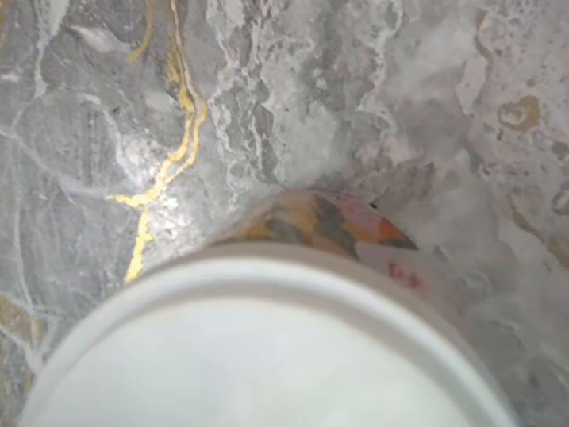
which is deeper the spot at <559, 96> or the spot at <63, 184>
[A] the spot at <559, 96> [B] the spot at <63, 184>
[B] the spot at <63, 184>

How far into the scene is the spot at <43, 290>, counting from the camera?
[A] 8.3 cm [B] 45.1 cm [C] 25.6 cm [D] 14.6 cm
[D] 14.6 cm

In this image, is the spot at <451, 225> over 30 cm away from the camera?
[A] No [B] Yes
[A] No

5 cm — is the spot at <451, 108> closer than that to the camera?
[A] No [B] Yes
[A] No

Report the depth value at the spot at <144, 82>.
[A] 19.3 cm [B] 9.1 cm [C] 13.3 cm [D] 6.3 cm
[C] 13.3 cm

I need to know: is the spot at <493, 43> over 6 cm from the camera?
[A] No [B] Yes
[B] Yes

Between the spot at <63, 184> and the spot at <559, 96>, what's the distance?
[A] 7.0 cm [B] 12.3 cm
[B] 12.3 cm

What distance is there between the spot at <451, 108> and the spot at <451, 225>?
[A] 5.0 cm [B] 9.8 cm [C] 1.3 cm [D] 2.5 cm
[D] 2.5 cm

